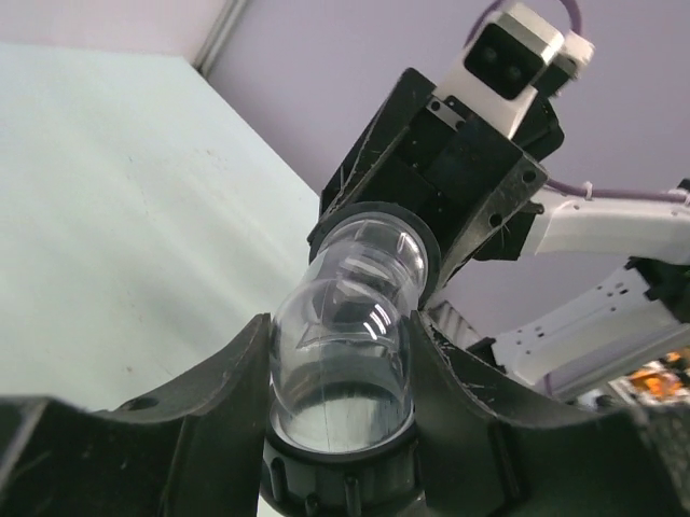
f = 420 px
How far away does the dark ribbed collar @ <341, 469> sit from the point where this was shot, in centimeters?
Its depth is about 10.4 centimeters.
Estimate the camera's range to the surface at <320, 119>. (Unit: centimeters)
It's 87.1 centimeters away.
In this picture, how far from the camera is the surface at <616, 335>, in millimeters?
It's 478 millimeters away.
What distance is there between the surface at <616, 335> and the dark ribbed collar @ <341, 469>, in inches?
I'd say 19.0 inches.
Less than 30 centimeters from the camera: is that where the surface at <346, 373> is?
yes
